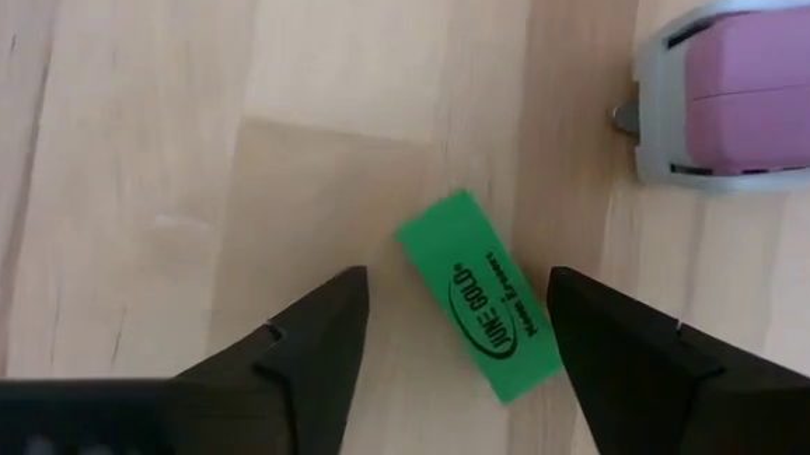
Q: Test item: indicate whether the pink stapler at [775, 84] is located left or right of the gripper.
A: right
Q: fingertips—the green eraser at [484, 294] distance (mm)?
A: 7
